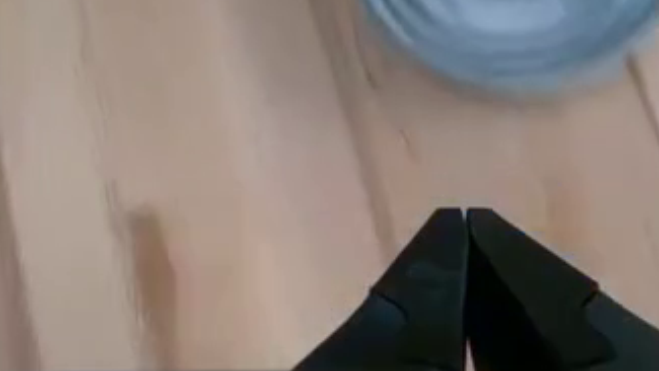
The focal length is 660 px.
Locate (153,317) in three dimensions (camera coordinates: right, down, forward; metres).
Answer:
(-0.054, 0.041, 0.219)

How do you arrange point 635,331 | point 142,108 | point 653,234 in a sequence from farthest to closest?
point 142,108
point 653,234
point 635,331

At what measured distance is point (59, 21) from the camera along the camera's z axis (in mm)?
236

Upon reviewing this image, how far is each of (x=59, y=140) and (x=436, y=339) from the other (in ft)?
0.656

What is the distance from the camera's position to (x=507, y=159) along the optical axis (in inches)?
7.06

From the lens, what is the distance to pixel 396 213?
19.1cm

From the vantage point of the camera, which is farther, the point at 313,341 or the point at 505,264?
the point at 313,341

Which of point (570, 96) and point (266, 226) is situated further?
point (266, 226)

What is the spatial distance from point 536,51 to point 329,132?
65 millimetres

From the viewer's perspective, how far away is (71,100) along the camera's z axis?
0.233 metres

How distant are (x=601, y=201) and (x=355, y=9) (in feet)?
0.298

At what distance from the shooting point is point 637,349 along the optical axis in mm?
60

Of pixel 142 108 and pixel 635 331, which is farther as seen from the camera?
pixel 142 108

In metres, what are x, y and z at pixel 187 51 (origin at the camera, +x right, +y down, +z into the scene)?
(-0.045, -0.044, 0.217)

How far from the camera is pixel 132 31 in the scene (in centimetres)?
22.5

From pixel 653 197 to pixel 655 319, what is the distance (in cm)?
3.1

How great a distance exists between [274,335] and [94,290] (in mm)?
65

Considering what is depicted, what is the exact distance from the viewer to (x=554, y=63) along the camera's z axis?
0.174 m

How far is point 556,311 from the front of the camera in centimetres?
6.9

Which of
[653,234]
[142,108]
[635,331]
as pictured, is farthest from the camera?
[142,108]

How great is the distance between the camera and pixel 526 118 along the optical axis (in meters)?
0.177

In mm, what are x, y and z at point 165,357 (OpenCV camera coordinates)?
(-50, 53, 217)
